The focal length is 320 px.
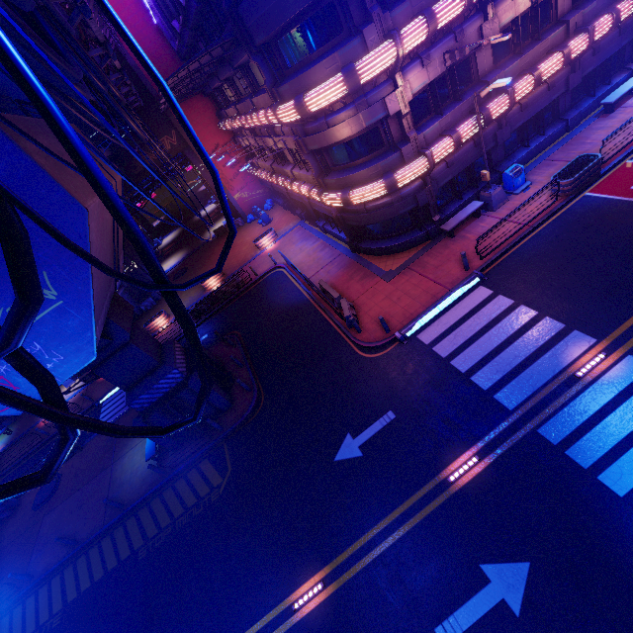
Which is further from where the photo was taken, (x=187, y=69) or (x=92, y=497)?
(x=92, y=497)

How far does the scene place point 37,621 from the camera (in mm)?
14141

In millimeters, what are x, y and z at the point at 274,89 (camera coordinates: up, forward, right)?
(10629, 14820, -1968)

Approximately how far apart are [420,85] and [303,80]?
206 inches

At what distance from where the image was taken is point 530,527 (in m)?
8.40

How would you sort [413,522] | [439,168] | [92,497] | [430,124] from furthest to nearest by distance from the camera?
[92,497]
[439,168]
[430,124]
[413,522]

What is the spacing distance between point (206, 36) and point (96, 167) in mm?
26371

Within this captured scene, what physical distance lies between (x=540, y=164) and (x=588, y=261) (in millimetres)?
8395

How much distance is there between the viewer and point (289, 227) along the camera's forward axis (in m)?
29.6

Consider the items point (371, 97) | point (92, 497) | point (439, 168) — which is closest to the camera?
point (371, 97)

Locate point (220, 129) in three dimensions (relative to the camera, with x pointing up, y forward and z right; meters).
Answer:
(18.86, 31.84, -9.70)

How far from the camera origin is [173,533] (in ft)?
45.0

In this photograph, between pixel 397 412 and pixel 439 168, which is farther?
pixel 439 168

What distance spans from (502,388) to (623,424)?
3077 mm

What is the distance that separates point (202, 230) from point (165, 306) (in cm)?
1653

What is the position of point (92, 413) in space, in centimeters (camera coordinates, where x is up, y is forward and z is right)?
(-757, 2459, -1741)

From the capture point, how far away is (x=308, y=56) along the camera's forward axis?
521 inches

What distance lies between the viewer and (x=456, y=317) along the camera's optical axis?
13984 mm

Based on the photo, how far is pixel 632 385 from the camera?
30.7ft

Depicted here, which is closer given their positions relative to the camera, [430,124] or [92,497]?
[430,124]

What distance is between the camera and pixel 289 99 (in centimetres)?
1470

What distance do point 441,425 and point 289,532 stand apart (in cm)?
666

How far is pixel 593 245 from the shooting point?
13.0 meters
